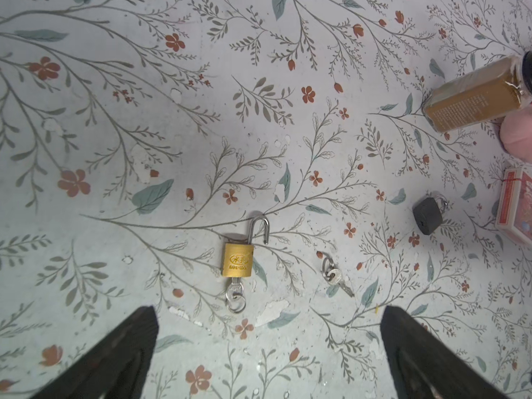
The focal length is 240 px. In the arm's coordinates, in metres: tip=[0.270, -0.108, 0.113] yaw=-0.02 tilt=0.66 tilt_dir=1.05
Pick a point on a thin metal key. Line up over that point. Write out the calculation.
Thin metal key: at (333, 277)
Going straight down, the gripper lands at: (221, 264)
Error right in the image: about 0.109 m
Error up in the image: about -0.022 m
Image right, in the arm's axes = (cos(yaw), sin(yaw)) = (cos(-0.02), sin(-0.02)) = (1.000, -0.020)
Image up, in the arm's axes = (-sin(yaw), cos(yaw)) = (0.020, 1.000)
Move = error right * image right + error up * image up = 0.109 * (1.000, -0.020) + (-0.022) * (0.020, 1.000) = (0.109, -0.024) m
Goal = tip + move = (0.270, -0.108) + (0.109, -0.024) = (0.379, -0.132) m
Length of the move = sqrt(0.109^2 + (-0.024)^2) = 0.112 m
Lined up before moving (within 0.02 m)? 0.112 >= 0.02, so no
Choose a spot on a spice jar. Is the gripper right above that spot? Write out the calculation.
Spice jar: at (500, 88)
Going straight down, the gripper lands at: (221, 264)
Error right in the image: about 0.254 m
Error up in the image: about 0.147 m
Image right, in the arm's axes = (cos(yaw), sin(yaw)) = (cos(-0.02), sin(-0.02)) = (1.000, -0.020)
Image up, in the arm's axes = (-sin(yaw), cos(yaw)) = (0.020, 1.000)
Move = error right * image right + error up * image up = 0.254 * (1.000, -0.020) + 0.147 * (0.020, 1.000) = (0.257, 0.142) m
Goal = tip + move = (0.270, -0.108) + (0.257, 0.142) = (0.527, 0.034) m
Length of the move = sqrt(0.257^2 + 0.142^2) = 0.294 m
Lined up (within 0.02 m)? 0.294 >= 0.02, so no
